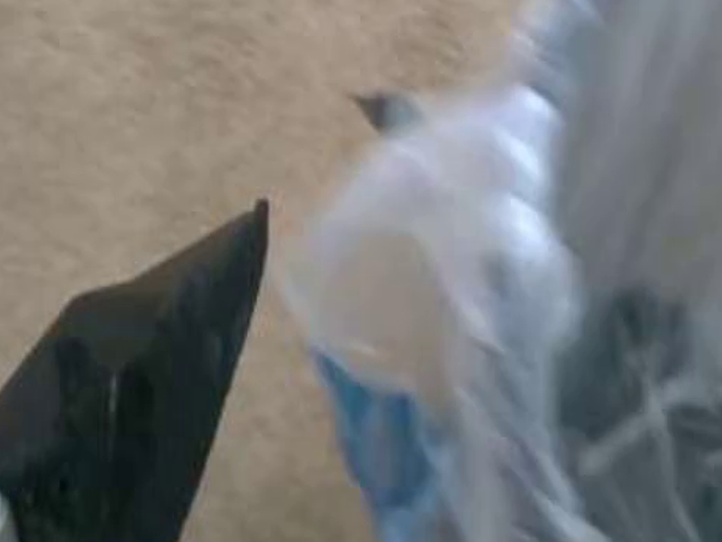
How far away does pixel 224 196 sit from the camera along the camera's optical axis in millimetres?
419

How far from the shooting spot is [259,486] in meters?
0.37

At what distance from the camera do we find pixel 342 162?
1.380 ft

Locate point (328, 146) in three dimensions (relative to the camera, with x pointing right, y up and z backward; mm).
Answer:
(-16, 50, -424)

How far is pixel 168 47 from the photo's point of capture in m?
0.44

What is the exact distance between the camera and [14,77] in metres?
0.43

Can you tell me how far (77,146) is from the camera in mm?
425

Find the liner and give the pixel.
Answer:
(512,314)

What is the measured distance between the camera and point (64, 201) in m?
0.42

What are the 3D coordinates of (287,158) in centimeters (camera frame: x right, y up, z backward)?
(-3.7, 4.5, -42.4)

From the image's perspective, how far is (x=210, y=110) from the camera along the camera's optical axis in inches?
16.94

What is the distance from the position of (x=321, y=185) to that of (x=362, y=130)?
3.4 cm
